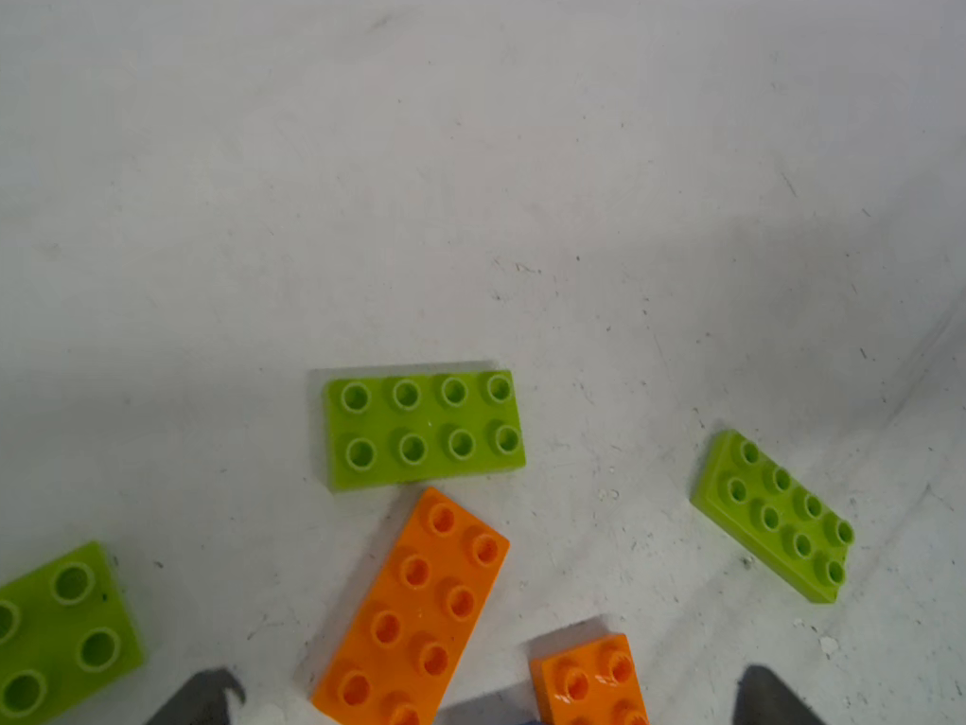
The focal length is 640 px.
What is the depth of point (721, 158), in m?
0.31
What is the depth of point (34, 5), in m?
0.21
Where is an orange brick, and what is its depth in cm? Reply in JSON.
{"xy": [396, 659], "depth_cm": 17.6}
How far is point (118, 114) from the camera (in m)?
0.21
